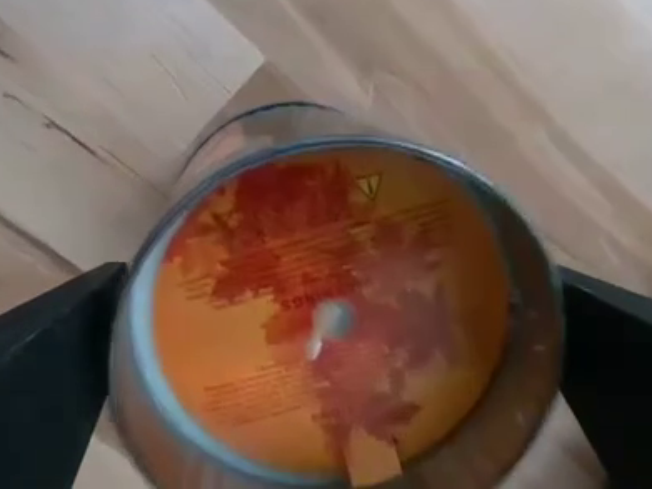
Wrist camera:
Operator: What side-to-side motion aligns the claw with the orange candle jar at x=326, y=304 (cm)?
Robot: left: 0.3
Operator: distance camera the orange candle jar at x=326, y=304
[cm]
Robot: 10.2
